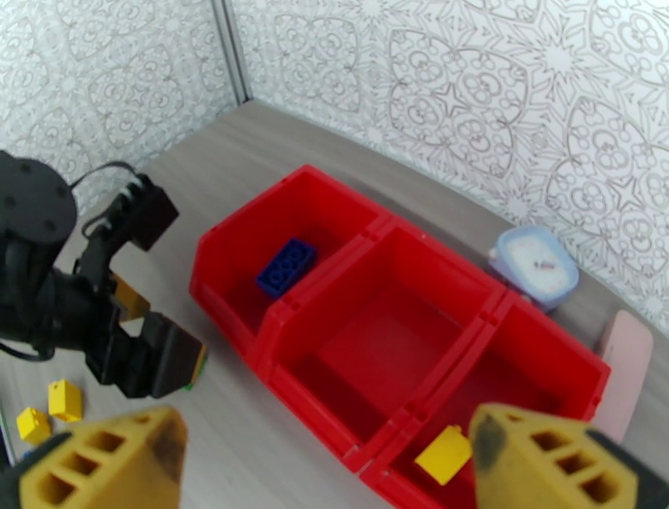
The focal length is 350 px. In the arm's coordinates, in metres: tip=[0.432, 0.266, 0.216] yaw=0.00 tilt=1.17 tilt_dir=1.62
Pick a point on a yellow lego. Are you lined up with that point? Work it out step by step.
Yellow lego: at (446, 455)
Going straight down, the gripper lands at: (360, 470)
Gap right in the picture ≈ 0.065 m
Gap up in the picture ≈ 0.007 m
Picture right, in the arm's axes = (cos(yaw), sin(yaw)) = (cos(0.00), sin(0.00)) = (1.000, 0.000)
Picture up, in the arm's axes = (-sin(yaw), cos(yaw)) = (0.000, 1.000)
Move = gap right × picture right + gap up × picture up = 0.065 × (1.000, 0.000) + 0.007 × (0.000, 1.000) = (0.065, 0.007) m
Target = tip + move = (0.432, 0.266) + (0.065, 0.007) = (0.497, 0.273) m
Distance to move = √(0.065² + 0.007²) = 0.065 m
Lined up (within 0.02 m)? 0.065 ≥ 0.02, so no
